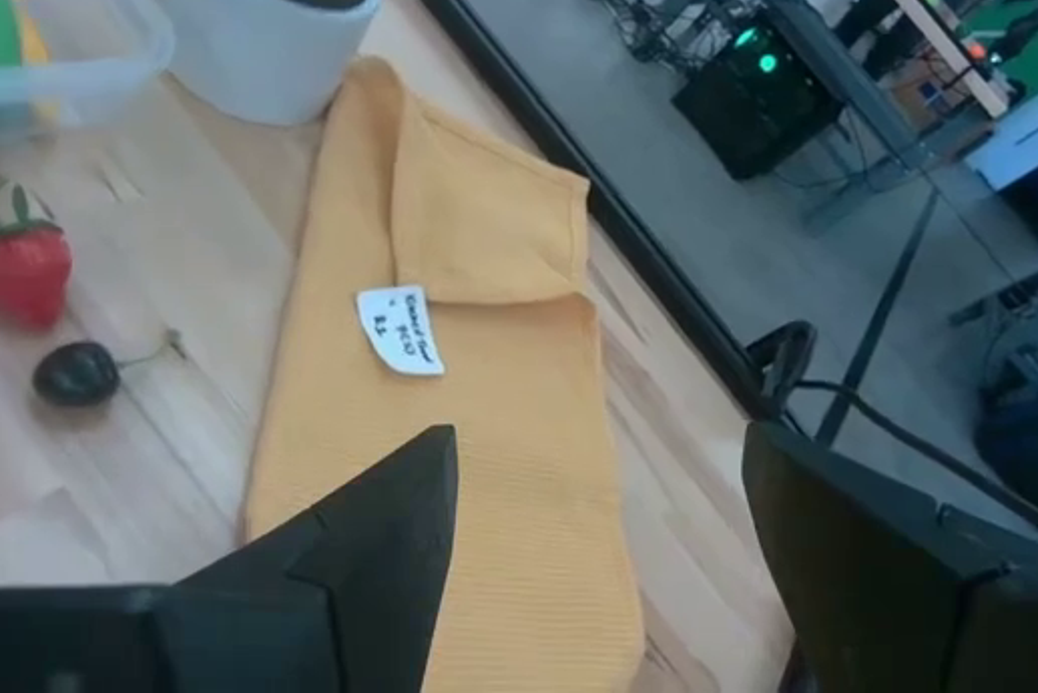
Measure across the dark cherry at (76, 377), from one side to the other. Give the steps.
Actual span ≈ 2.2 cm
Edges: (76, 342), (76, 406)
Span in the image = 406 − 342 = 64 px
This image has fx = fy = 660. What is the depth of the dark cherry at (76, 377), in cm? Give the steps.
Depth = focal length × actual span / span in the image = 660 × 2.2 / 64 = 22.7 cm
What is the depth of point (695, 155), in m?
2.673
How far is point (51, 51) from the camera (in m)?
0.296
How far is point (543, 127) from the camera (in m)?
0.482
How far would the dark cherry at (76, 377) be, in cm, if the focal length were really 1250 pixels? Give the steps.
Depth = focal length × actual span / span in the image = 1250 × 2.2 / 64 = 43.0 cm
